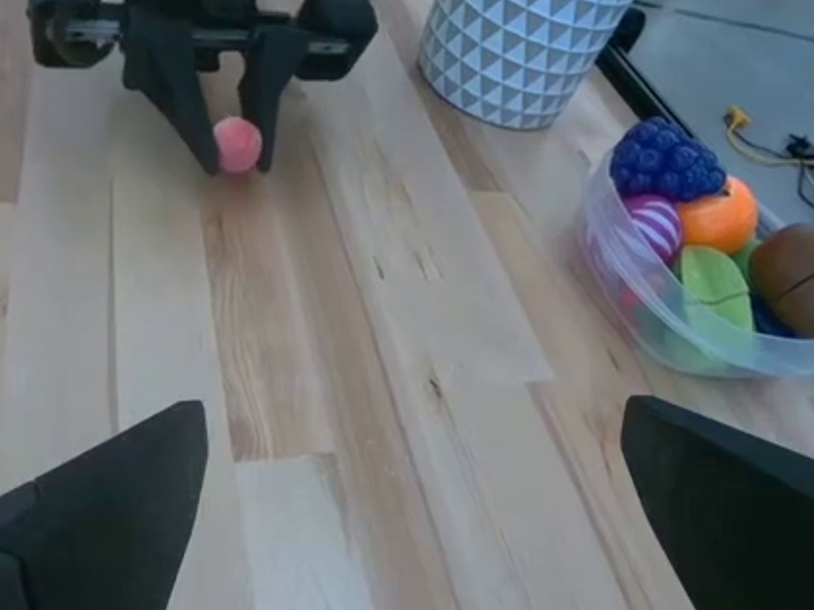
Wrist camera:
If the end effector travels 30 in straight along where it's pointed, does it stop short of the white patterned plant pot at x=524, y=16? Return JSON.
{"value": false}

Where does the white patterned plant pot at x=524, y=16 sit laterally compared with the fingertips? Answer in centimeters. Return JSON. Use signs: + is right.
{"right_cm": 10.0}

